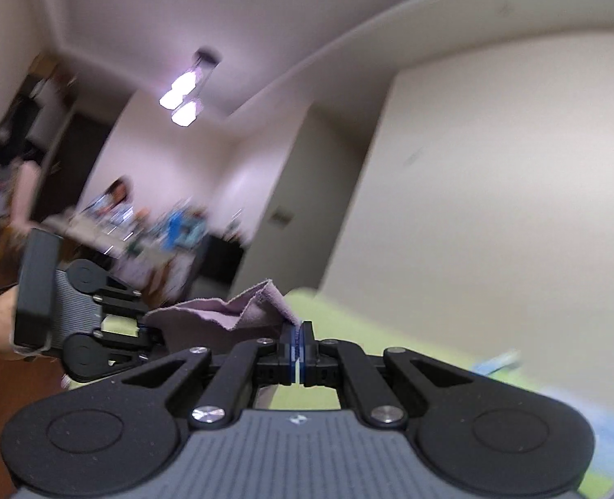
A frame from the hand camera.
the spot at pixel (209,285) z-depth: 2.18 metres.
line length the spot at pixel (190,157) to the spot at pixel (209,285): 1.80 metres.
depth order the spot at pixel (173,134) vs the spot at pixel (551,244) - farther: The spot at pixel (173,134).
